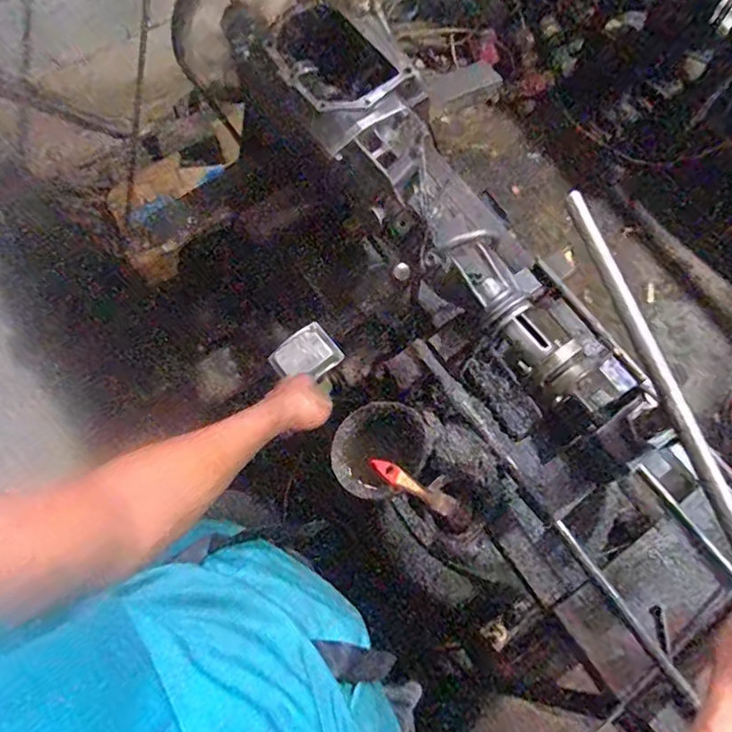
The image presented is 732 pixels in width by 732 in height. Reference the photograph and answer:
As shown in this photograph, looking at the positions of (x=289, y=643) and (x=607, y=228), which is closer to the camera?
(x=289, y=643)

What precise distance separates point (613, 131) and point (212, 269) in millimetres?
1273

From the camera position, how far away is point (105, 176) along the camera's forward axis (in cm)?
161.3

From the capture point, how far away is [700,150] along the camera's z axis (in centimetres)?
143.2

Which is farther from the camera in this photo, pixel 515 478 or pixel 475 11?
pixel 475 11

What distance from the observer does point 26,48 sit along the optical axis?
1.383 metres

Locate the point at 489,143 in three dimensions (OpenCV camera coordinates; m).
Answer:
(0.373, -0.669, 1.634)

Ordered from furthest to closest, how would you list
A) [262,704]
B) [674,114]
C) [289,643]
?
[674,114] > [289,643] > [262,704]

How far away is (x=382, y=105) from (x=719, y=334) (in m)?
1.194

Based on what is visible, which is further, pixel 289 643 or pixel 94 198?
pixel 94 198

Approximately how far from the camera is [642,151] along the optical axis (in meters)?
1.517

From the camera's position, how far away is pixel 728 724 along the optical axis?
37.7cm

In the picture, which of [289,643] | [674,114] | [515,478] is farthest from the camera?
[674,114]

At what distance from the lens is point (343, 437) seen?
0.724 meters

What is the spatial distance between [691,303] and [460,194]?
92.9 cm

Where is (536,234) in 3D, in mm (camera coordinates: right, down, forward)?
(476, -368, 1517)

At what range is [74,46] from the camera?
139.8 cm

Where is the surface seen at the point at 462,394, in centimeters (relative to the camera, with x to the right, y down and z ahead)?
(12.3, 3.6, 69.7)

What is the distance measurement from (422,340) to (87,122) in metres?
1.394

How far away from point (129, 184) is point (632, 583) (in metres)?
1.579

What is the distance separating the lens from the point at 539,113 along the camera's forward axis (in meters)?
1.640

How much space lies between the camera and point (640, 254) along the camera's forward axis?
153.3cm

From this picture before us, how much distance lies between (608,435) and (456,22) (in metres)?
1.599
